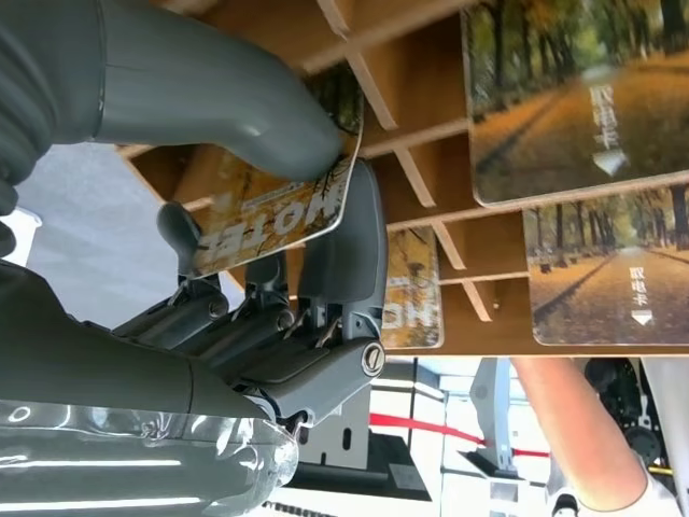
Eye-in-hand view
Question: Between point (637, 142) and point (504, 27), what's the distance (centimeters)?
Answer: ~2.8 centimeters

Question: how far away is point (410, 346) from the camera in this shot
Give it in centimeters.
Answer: ~10.6 centimeters

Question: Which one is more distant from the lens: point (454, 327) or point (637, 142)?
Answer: point (454, 327)

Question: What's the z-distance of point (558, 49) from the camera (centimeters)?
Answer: ~6.9 centimeters

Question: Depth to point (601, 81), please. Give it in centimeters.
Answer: ~6.6 centimeters

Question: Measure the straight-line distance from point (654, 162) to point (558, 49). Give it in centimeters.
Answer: ~2.2 centimeters

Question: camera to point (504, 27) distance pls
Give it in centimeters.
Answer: ~7.4 centimeters

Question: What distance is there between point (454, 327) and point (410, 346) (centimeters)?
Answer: ~1.4 centimeters

